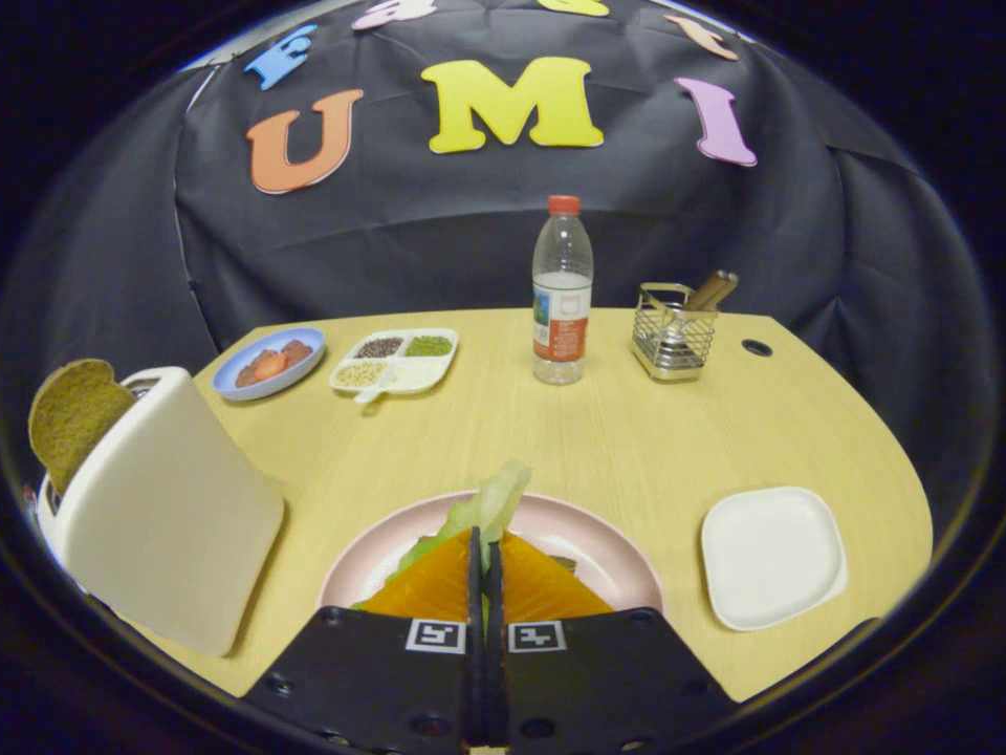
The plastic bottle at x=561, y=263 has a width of 2 inches.
